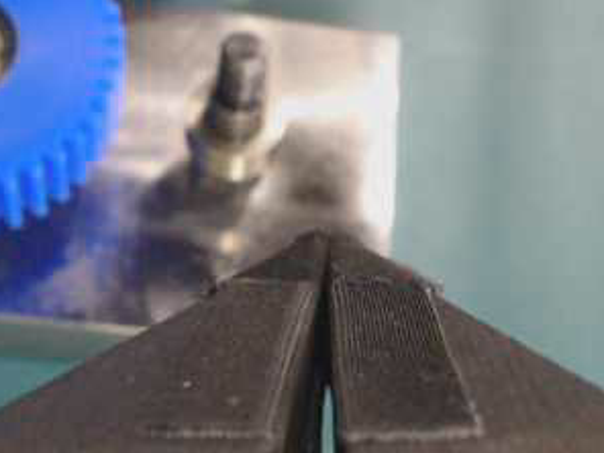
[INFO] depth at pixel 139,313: 32 cm
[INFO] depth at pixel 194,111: 35 cm
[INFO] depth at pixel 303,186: 34 cm
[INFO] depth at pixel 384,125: 36 cm
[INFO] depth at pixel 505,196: 37 cm
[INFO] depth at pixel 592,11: 41 cm
